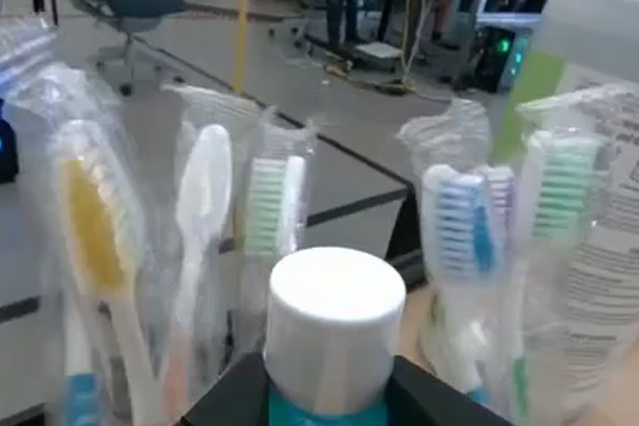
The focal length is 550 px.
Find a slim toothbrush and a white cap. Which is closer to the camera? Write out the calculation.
Slim toothbrush: at (202, 204), depth ~ 13.3 cm
White cap: at (337, 292), depth ~ 9.3 cm
Compare the depths: 9.3 < 13.3
Closer: white cap
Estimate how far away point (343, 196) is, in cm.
244.7
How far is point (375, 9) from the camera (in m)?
4.42
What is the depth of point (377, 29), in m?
4.44
